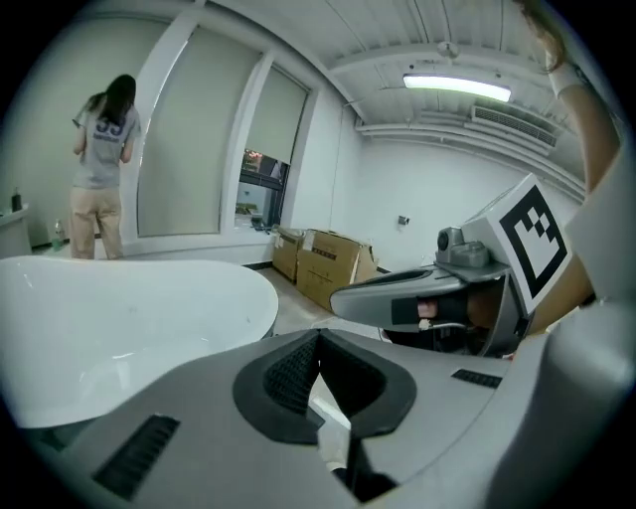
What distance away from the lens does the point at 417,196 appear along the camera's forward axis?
2.291 m

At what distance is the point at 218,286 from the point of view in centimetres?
59.9

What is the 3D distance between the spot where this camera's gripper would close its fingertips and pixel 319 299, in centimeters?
132.4

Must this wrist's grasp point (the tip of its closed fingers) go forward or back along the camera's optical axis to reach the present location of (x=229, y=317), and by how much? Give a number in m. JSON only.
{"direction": "forward", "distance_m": 0.493}

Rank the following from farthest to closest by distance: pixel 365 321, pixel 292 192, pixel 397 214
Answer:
pixel 397 214 > pixel 292 192 > pixel 365 321

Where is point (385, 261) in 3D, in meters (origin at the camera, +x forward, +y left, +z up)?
(2.780, -1.304, -0.132)

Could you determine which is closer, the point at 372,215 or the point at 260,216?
the point at 260,216

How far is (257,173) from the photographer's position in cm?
168.2

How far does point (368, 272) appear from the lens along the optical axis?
1.468m

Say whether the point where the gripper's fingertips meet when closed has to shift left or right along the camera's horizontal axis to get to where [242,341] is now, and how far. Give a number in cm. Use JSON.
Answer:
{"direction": "left", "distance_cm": 18.9}

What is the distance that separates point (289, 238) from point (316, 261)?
472 millimetres

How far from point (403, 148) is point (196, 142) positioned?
3.210 m

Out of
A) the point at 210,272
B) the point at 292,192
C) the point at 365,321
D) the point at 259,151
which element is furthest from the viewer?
the point at 292,192

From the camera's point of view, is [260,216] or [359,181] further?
[359,181]

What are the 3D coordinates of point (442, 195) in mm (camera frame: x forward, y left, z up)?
(2038, -2134, 1029)

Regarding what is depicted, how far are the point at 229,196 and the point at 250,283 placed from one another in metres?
1.142

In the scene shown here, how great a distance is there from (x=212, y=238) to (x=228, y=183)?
555 mm

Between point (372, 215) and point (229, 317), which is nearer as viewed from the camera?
point (229, 317)

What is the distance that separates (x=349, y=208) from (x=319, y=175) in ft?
3.553

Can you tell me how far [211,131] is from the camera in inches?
39.54

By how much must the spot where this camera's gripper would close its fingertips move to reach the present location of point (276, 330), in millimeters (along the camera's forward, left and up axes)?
(886, 306, -491)

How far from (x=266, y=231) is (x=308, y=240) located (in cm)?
79.9

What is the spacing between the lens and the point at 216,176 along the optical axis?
1229mm

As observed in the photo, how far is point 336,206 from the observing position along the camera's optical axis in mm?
2649

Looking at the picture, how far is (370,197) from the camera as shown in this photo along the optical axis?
279.6 centimetres

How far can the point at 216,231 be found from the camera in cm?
142.3

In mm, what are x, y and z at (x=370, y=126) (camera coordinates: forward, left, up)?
(2167, -950, 2354)
